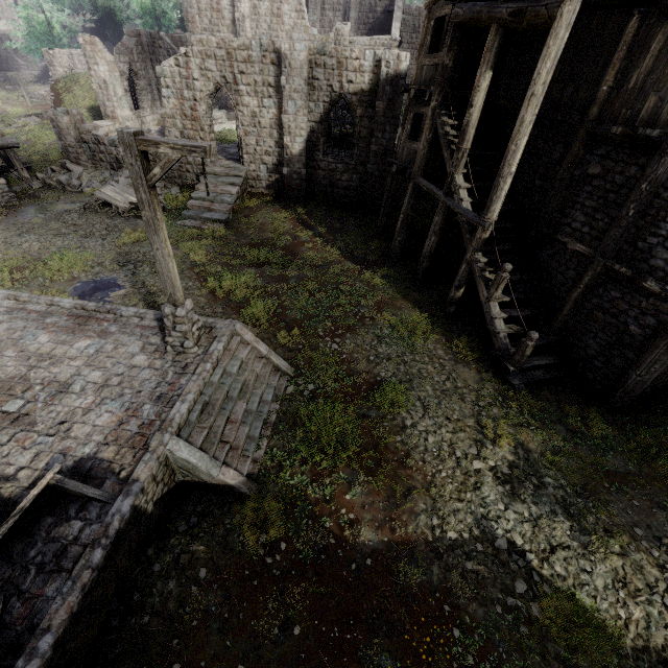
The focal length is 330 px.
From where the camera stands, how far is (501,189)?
9977 mm

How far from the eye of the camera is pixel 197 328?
836 cm

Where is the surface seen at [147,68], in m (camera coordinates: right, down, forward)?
(-14.56, -20.75, 26.09)

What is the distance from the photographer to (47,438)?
6414 mm

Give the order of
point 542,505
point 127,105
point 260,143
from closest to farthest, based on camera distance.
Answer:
point 542,505 → point 260,143 → point 127,105

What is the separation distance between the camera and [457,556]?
6.75 meters

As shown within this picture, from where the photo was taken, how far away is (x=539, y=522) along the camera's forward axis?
288 inches

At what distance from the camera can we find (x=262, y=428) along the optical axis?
8555mm

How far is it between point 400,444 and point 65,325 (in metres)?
9.39

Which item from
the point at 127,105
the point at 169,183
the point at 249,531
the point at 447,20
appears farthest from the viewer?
the point at 127,105

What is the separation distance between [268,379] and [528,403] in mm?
7671

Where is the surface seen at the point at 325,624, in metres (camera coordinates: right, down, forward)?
(-0.15, 5.04, 5.79)

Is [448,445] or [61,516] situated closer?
[61,516]

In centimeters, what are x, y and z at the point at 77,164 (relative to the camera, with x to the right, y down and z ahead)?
(-1639, -1085, 2136)

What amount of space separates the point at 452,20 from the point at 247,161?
42.8 feet

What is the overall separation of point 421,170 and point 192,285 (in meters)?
10.4

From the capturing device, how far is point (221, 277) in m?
14.0

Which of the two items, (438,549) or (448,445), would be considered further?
(448,445)

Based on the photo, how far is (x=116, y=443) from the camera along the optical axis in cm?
646

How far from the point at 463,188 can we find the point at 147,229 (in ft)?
33.3

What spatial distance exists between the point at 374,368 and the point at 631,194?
26.8 feet

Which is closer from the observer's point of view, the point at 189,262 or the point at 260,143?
the point at 189,262

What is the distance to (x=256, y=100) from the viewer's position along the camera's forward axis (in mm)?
18234
